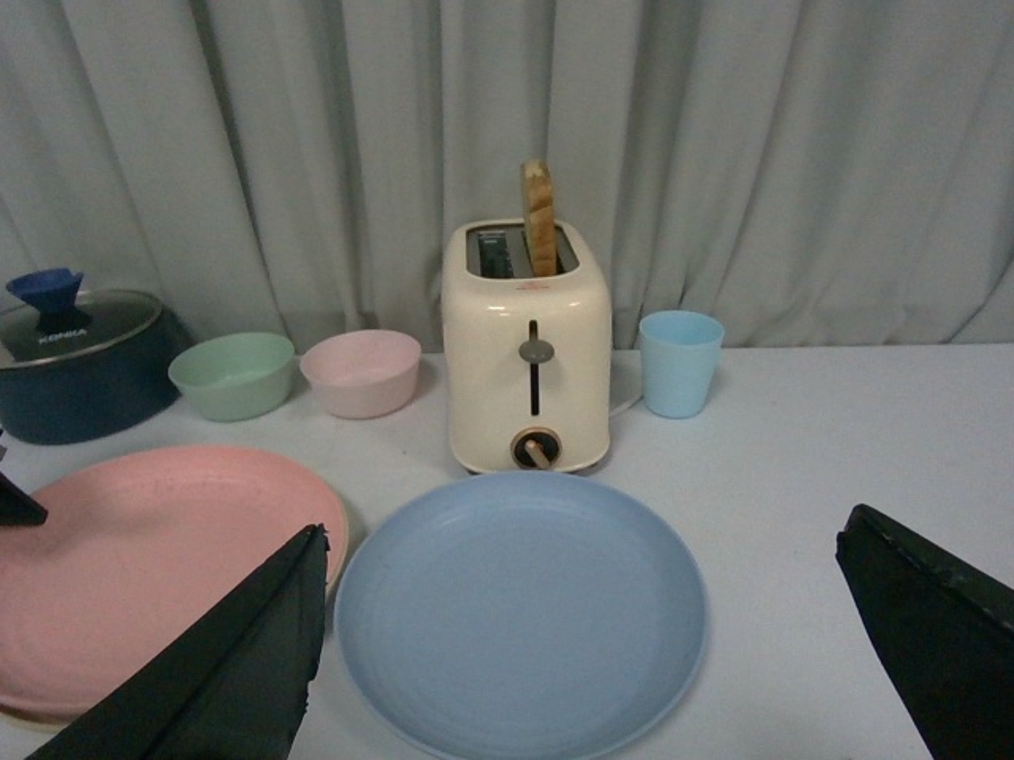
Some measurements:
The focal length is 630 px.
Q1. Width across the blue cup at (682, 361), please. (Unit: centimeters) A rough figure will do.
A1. about 7 centimeters

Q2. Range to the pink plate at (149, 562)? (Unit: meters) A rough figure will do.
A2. about 0.45 meters

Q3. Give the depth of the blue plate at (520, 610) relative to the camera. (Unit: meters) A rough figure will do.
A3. about 0.41 meters

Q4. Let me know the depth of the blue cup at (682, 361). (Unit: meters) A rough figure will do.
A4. about 0.56 meters

